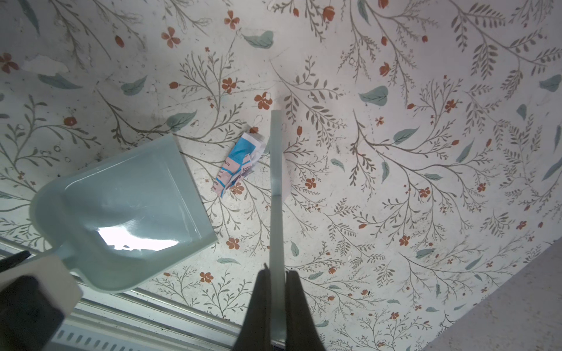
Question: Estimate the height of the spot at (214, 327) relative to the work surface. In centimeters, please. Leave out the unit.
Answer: 0.0

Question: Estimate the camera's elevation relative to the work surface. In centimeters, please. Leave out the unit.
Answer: 21.0

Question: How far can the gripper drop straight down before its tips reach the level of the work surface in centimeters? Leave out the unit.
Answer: 14.2

